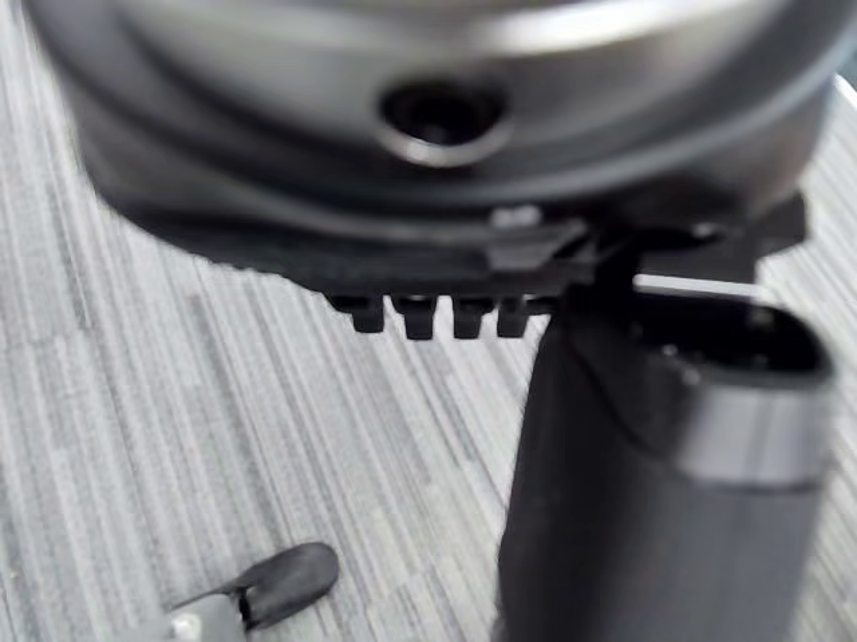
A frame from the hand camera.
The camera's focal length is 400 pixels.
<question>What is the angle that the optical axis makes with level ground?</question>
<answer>64°</answer>
